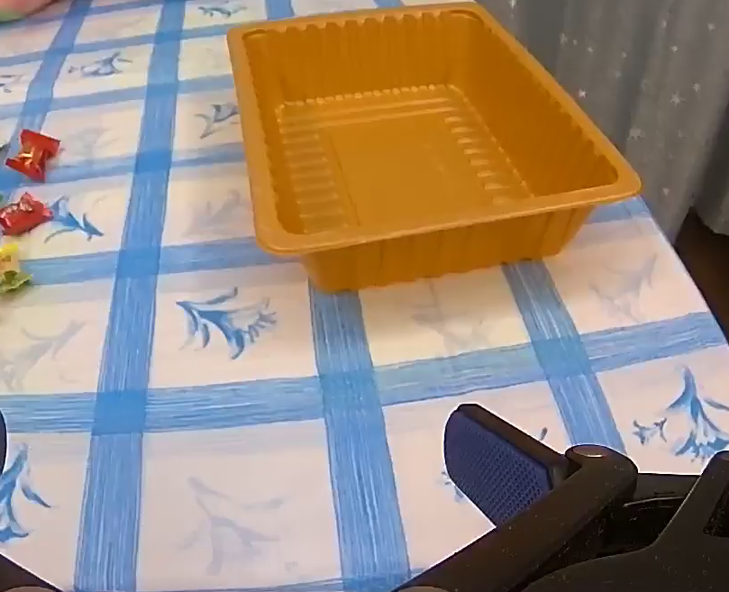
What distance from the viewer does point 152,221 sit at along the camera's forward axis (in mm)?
425

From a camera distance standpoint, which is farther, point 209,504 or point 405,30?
point 405,30

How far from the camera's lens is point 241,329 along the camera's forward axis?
1.190ft

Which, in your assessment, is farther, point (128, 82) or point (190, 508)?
point (128, 82)

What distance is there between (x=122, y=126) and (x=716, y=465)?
514 mm

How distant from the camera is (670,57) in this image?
1130 mm

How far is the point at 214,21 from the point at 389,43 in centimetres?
22.4

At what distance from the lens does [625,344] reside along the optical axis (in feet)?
1.17

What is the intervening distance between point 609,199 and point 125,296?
27.8 centimetres

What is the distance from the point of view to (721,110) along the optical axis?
116.8cm

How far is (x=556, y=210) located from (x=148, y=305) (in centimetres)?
23.1

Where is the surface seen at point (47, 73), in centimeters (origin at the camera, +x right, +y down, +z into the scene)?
(-29.8, -21.4, 57.0)

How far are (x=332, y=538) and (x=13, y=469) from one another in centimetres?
15.9

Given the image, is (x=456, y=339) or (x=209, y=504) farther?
(x=456, y=339)

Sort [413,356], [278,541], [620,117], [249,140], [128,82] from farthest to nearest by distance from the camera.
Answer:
[620,117]
[128,82]
[249,140]
[413,356]
[278,541]

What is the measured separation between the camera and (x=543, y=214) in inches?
13.90

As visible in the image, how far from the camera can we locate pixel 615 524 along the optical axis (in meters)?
0.08

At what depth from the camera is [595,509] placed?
3.10 inches

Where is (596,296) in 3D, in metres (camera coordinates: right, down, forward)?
(0.136, 0.002, 0.380)

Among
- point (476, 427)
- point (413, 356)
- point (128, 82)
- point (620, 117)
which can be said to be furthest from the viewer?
point (620, 117)

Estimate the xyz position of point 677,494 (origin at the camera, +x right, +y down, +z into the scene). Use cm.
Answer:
(4.5, 2.8, 8.5)

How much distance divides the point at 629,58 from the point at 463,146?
0.89 metres

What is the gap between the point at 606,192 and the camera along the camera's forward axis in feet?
1.13
